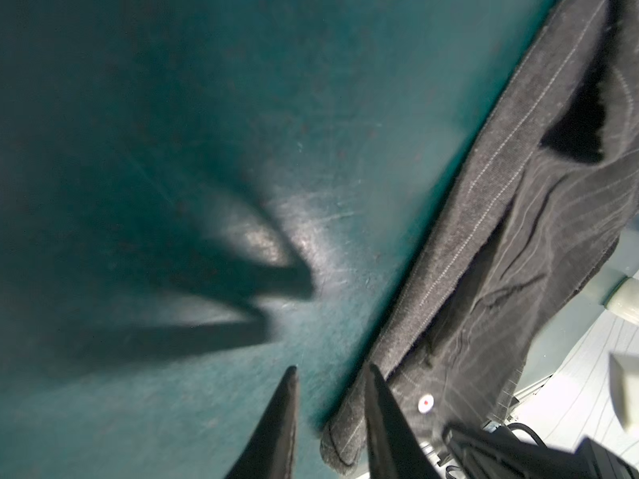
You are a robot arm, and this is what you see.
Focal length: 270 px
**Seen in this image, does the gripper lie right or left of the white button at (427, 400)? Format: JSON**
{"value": "left"}

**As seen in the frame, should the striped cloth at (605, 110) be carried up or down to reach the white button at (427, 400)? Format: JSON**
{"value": "down"}

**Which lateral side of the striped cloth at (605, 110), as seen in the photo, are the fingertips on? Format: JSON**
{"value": "left"}

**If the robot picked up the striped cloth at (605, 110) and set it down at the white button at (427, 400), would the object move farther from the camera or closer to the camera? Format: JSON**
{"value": "farther"}

